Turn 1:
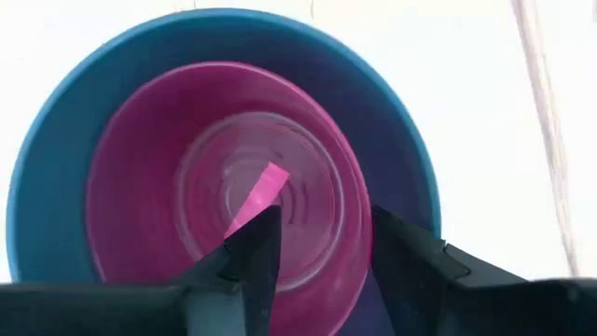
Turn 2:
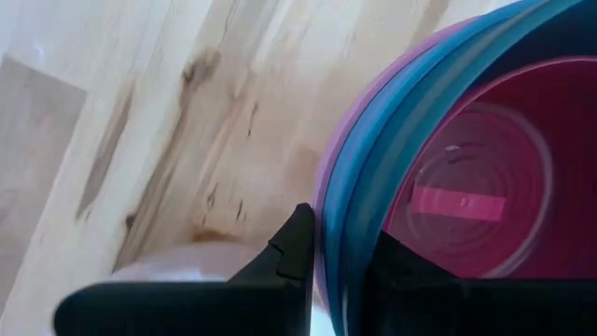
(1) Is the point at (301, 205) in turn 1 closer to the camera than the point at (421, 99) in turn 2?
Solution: no
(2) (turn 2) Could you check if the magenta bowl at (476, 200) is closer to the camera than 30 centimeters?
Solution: yes
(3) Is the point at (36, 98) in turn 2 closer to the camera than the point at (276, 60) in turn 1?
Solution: no
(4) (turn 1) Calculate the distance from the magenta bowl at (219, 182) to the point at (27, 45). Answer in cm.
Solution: 19.5 centimeters
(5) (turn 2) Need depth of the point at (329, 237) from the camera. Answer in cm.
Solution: 8.6 centimeters
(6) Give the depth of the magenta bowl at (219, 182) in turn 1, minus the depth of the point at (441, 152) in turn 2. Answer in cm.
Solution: 2.8 centimeters
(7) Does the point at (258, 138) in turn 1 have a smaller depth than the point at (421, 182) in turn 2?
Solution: no
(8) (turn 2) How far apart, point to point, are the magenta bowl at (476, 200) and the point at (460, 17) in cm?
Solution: 19.6 centimeters
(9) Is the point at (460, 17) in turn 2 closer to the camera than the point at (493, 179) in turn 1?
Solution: no
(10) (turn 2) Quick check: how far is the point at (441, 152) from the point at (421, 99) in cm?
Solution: 6.3 centimeters
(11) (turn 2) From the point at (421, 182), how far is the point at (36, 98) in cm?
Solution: 23.7 centimeters
